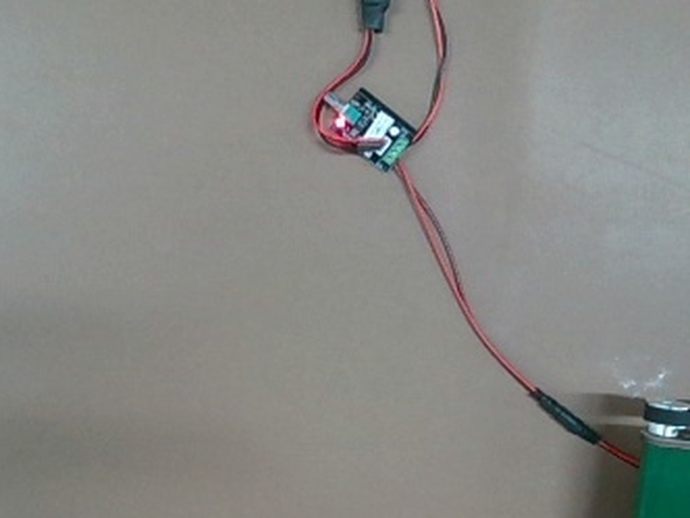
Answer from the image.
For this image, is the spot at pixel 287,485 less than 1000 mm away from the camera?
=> Yes
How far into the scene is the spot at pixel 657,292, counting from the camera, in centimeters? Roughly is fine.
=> Roughly 58 cm from the viewpoint.
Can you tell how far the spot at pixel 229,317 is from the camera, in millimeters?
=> 574 mm or so.
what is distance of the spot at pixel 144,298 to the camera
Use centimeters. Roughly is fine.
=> I'd say 57 cm.
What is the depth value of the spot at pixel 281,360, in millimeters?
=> Maybe 576 mm.
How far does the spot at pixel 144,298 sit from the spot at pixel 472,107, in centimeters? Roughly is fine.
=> Around 27 cm.
